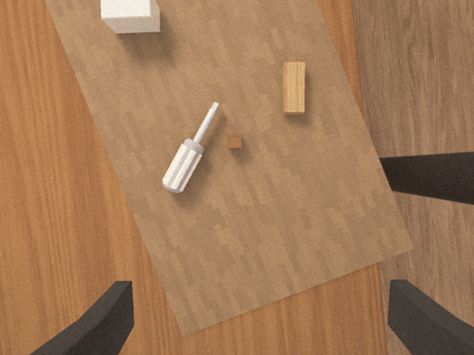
(1) Can you tell how far the block located at 294,88 is from the camera?
1. 53.4 centimeters
2. 38.1 centimeters
Solution: 2. 38.1 centimeters
(2) Can you tell how far the surface at 92,100 is from the camera?
1. 144.2 centimeters
2. 40.4 centimeters
3. 76.4 centimeters
4. 272.4 centimeters
Solution: 2. 40.4 centimeters
(3) Can you tell how far the screwdriver located at 188,157 is from the camera?
1. 72.2 centimeters
2. 139.1 centimeters
3. 37.5 centimeters
Solution: 3. 37.5 centimeters
(4) Can you tell how far the cube located at 234,141 is from the camera?
1. 10.3 centimeters
2. 19.9 centimeters
3. 38.2 centimeters
4. 5.3 centimeters
Solution: 3. 38.2 centimeters
(5) Can you tell how far the surface at 8,213 is from the camera?
1. 41.5 centimeters
2. 79.1 centimeters
3. 150.8 centimeters
4. 287.5 centimeters
Solution: 1. 41.5 centimeters
(6) Can you tell how far the surface at 190,89 is from the camera?
1. 78.3 centimeters
2. 39.9 centimeters
Solution: 2. 39.9 centimeters
(7) what is distance of the surface at 72,106 to the camera
1. 16.2 centimeters
2. 25.7 centimeters
3. 40.7 centimeters
Solution: 3. 40.7 centimeters
(8) what depth is the surface at 37,27 at
1. 66.9 centimeters
2. 40.5 centimeters
Solution: 2. 40.5 centimeters
